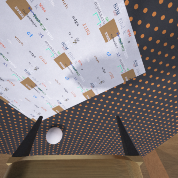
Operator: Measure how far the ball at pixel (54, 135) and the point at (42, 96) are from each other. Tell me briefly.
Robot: Estimated: 111 millimetres.
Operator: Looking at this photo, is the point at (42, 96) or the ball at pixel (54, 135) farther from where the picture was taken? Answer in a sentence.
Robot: The ball at pixel (54, 135) is further.
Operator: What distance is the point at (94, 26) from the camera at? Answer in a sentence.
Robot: The depth is 149 millimetres.
